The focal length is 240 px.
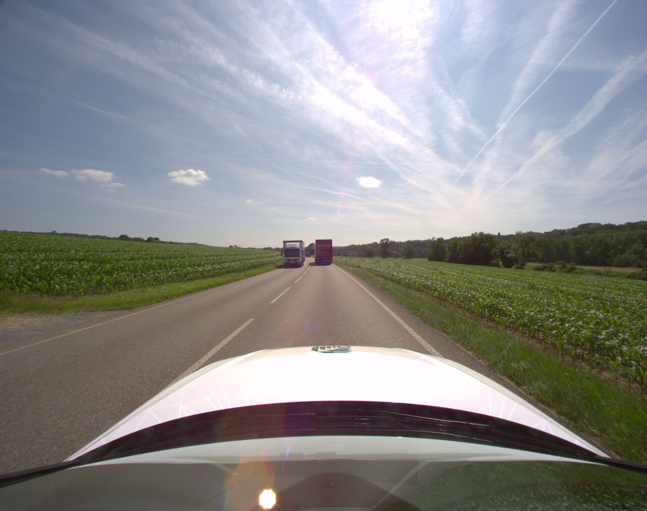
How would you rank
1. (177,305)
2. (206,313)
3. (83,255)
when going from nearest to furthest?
1. (206,313)
2. (177,305)
3. (83,255)

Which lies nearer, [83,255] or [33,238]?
[83,255]

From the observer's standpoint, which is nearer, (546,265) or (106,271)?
(106,271)

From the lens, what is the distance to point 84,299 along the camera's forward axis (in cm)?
870

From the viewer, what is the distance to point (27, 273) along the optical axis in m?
9.45

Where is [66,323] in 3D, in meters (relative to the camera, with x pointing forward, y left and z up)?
(6.08, 6.58, -1.72)

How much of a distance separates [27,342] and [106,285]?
648cm

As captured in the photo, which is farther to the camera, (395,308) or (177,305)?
(177,305)

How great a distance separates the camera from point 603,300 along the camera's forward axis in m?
11.0

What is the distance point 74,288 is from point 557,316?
672 inches

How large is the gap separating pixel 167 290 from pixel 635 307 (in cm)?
2101

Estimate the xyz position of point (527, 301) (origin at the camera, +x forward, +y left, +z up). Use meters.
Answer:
(10.15, -8.38, -1.95)

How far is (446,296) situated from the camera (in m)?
11.0

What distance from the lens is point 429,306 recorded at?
640cm

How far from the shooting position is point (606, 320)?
7.27 metres

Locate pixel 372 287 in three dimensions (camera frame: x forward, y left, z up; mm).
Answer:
(11407, -2071, -1543)

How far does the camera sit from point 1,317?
6458 millimetres

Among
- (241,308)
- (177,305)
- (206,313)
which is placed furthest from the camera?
(177,305)

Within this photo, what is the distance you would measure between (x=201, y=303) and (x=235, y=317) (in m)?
2.76

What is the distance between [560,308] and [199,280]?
59.6 feet

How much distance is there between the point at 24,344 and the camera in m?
4.49

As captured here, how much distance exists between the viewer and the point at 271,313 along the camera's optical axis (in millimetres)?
6496

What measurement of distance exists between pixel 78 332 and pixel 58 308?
3602mm
